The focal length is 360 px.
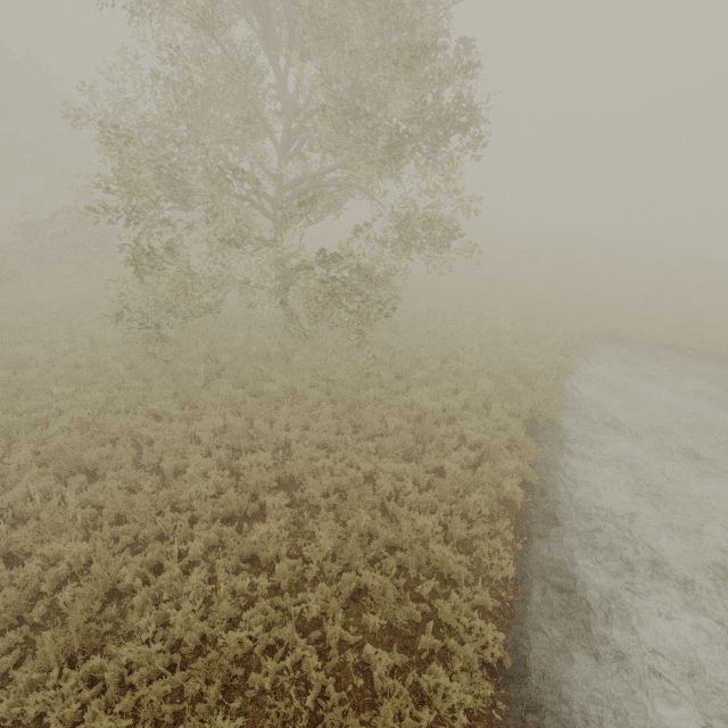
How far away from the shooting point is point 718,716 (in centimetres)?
530

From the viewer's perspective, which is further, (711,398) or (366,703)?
(711,398)

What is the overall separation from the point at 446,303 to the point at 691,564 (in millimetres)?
13605

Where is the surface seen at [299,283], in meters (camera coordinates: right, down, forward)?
(-1.68, -2.10, 9.54)

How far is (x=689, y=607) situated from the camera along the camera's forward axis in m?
6.64

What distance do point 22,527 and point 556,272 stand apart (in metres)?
30.8

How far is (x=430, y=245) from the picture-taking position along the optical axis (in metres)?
11.8

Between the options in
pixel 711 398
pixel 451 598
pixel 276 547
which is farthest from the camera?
pixel 711 398

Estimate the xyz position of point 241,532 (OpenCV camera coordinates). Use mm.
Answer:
(-2375, 3281, 7070)

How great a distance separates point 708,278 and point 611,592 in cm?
3235

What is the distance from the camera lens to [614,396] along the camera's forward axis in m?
12.9

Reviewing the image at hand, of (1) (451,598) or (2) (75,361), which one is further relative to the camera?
(2) (75,361)

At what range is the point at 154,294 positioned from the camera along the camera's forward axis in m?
11.1

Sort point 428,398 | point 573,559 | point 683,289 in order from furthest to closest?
point 683,289 → point 428,398 → point 573,559

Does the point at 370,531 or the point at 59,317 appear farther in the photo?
the point at 59,317

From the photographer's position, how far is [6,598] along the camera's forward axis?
5.79 meters

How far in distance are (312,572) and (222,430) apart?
4.69m

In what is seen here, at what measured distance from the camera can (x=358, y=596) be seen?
20.2 ft

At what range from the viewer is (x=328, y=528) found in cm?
682

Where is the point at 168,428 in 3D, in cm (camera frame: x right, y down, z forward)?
(-474, 156, 884)
